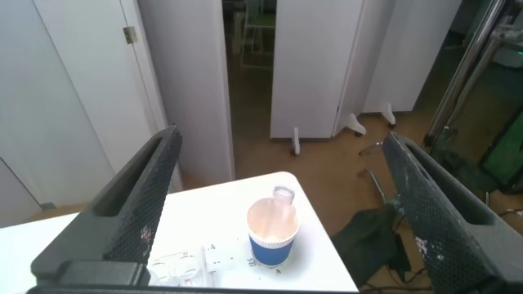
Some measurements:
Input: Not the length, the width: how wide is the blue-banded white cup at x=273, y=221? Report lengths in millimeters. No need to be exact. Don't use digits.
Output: Sixty-six millimetres
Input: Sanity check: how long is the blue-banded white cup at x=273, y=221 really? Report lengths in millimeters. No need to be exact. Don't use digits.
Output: Ninety-eight millimetres
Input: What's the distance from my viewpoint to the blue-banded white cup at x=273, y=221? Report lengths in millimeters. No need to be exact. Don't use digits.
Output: Three hundred seventy millimetres
